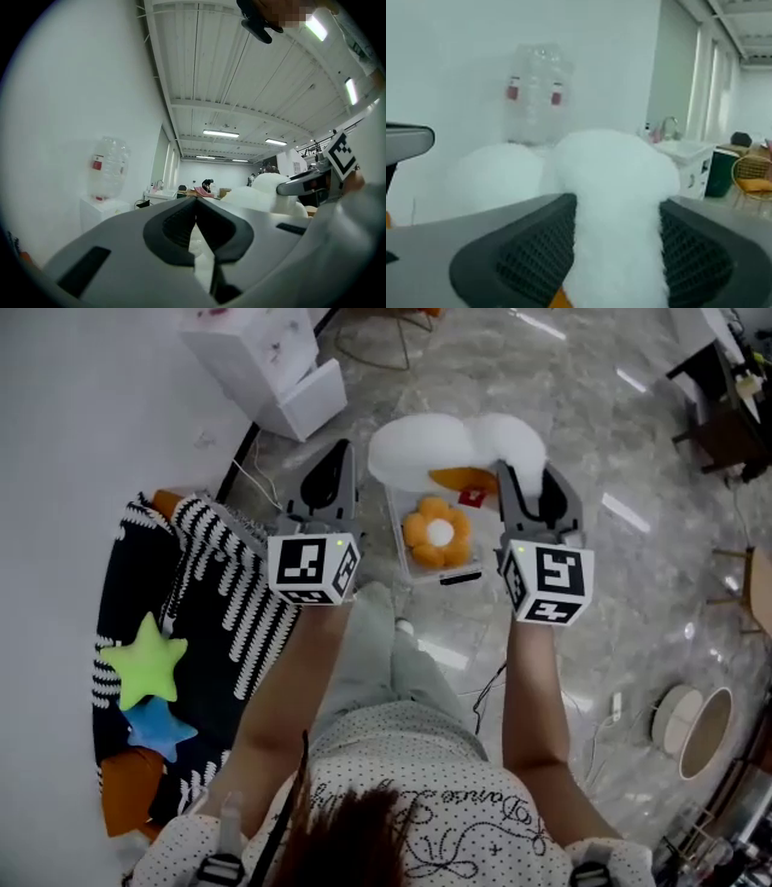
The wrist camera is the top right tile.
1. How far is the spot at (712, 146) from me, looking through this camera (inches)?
Estimated at 79.9 inches.
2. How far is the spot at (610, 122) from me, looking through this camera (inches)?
Estimated at 62.7 inches.
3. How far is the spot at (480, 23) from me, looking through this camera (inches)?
Estimated at 33.4 inches.
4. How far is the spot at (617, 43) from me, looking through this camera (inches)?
Estimated at 55.4 inches.
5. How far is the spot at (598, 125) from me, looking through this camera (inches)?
Estimated at 60.1 inches.
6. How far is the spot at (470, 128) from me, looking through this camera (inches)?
Estimated at 39.2 inches.
